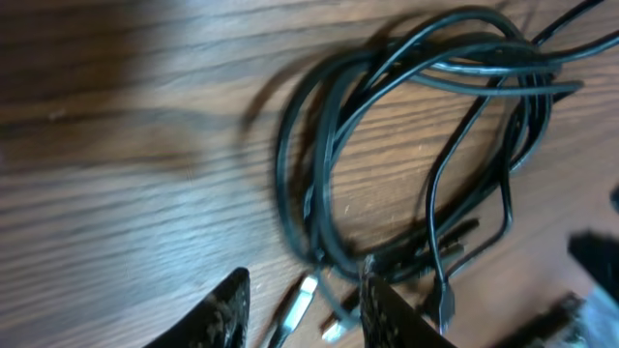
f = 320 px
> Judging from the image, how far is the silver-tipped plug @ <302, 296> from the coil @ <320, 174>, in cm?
7.3 centimetres
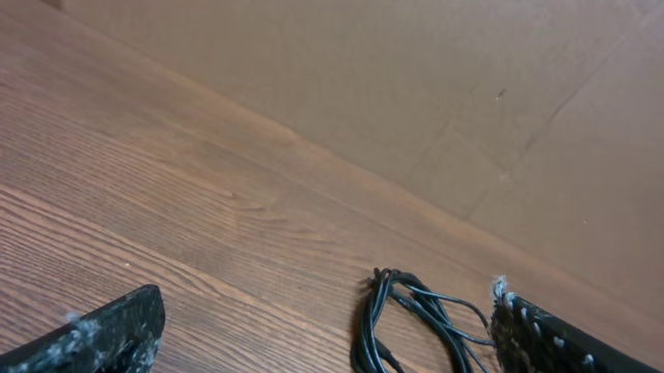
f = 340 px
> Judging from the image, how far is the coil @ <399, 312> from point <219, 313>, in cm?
19.2 centimetres
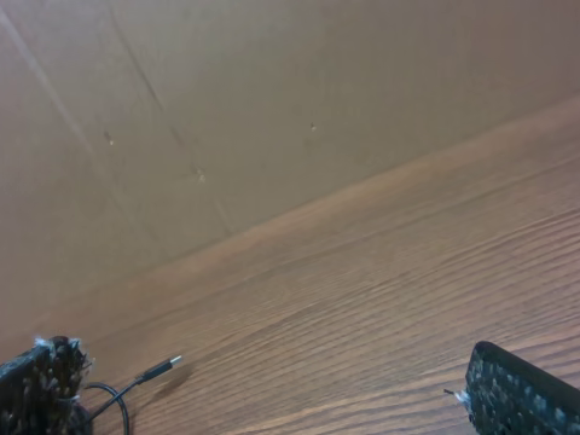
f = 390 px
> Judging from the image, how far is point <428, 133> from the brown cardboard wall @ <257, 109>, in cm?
25.9 centimetres
